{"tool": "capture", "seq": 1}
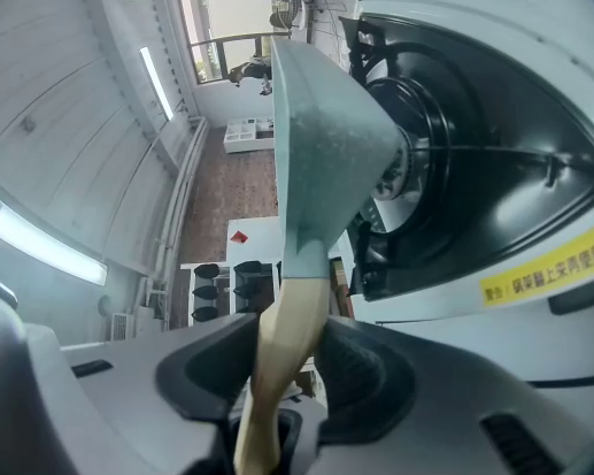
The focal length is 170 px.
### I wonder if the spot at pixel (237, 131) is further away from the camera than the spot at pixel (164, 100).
Yes.

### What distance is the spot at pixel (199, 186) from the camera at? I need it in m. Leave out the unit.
2.87

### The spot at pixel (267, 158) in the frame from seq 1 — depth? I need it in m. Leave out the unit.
3.23

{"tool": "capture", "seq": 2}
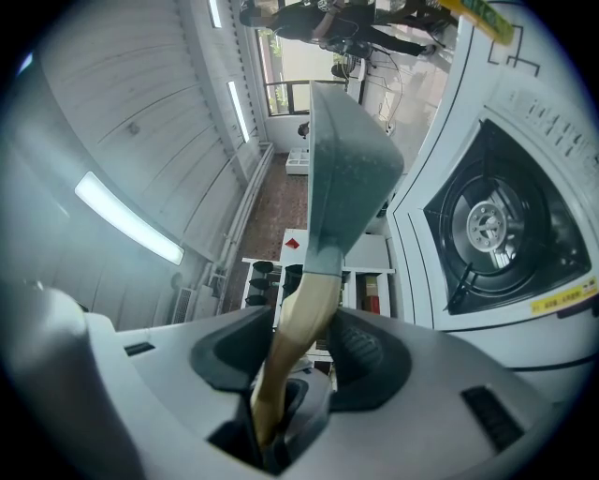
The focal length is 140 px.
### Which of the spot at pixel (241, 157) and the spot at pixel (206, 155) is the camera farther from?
spot at pixel (241, 157)

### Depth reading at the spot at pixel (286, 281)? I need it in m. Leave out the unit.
1.74

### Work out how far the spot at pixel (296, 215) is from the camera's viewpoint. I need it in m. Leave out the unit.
2.92

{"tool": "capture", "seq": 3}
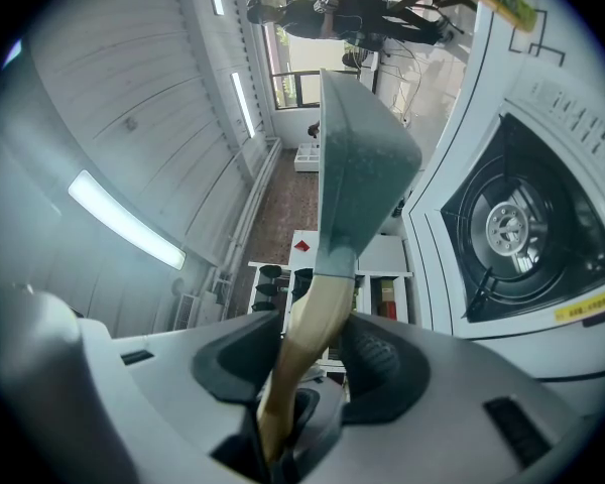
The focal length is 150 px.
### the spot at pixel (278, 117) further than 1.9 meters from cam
Yes.

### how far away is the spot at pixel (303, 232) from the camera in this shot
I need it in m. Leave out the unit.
2.01

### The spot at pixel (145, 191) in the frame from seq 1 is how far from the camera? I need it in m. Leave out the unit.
2.00

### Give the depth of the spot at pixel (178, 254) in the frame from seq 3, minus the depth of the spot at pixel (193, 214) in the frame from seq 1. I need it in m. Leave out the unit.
-1.33

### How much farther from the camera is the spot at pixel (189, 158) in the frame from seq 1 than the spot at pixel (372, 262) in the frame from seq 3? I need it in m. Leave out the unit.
0.92

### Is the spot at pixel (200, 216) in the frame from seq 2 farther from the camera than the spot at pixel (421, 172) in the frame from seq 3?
Yes.

